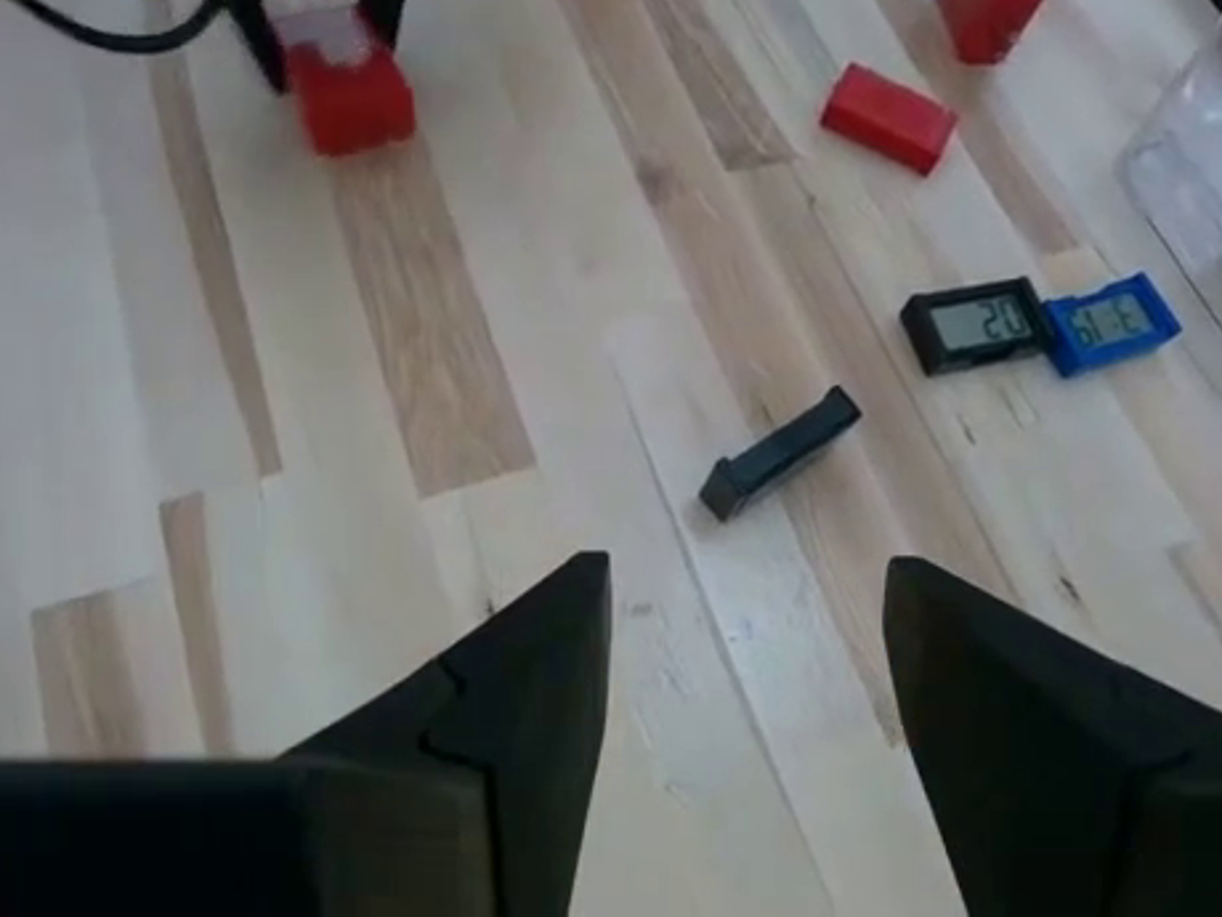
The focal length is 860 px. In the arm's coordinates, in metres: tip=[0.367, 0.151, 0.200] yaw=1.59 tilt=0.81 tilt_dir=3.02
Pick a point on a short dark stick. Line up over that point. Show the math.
Short dark stick: at (777, 453)
Where the gripper would land: (615, 756)
Error right in the picture ≈ 0.054 m
Error up in the picture ≈ 0.105 m
Picture right, in the arm's axes = (cos(yaw), sin(yaw)) = (cos(1.59), sin(1.59)) = (-0.019, 1.000)
Picture up, in the arm's axes = (-sin(yaw), cos(yaw)) = (-1.000, -0.019)
Move = error right × picture right + error up × picture up = 0.054 × (-0.019, 1.000) + 0.105 × (-1.000, -0.019) = (-0.106, 0.052) m
Goal = tip + move = (0.367, 0.151) + (-0.106, 0.052) = (0.261, 0.203) m
Distance to move = √((-0.106)² + 0.052²) = 0.118 m
Lined up to begin with (within 0.02 m)? 0.118 ≥ 0.02, so no
